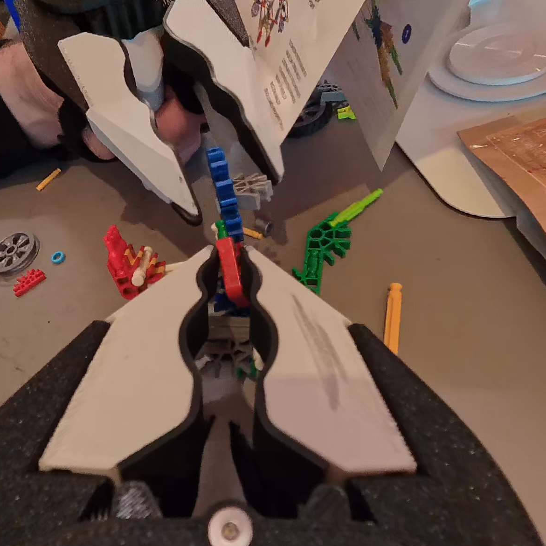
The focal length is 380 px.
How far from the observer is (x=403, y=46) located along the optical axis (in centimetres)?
17.5

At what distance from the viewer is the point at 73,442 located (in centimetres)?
6.2

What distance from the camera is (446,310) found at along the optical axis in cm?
18.7

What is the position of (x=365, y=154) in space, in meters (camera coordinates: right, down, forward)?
(0.057, -0.075, 0.254)

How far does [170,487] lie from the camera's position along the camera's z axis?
159mm

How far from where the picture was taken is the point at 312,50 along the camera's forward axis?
16.3cm

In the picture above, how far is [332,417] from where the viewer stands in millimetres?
73

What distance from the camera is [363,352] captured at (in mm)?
89

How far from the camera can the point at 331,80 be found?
29.9cm

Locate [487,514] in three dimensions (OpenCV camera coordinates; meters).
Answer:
(0.032, 0.037, 0.059)

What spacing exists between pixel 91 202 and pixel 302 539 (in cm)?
28.5

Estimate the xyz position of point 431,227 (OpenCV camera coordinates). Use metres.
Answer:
(0.083, -0.024, 0.214)

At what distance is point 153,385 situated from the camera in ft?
0.245
